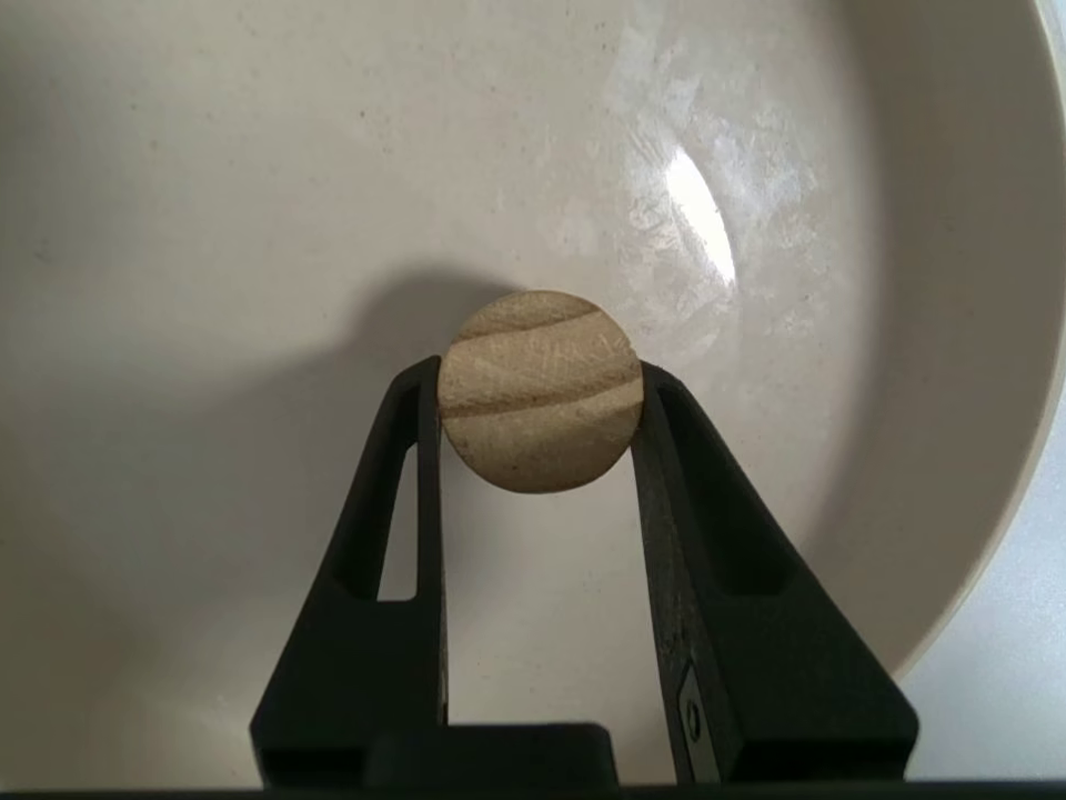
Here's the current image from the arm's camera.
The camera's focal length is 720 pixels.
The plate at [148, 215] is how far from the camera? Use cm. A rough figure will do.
Around 13cm.

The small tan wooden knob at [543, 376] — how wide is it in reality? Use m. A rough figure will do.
Just about 0.03m.

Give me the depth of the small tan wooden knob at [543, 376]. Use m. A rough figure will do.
Close to 0.11m.

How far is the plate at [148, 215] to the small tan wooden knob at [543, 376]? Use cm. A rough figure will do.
Approximately 8cm.

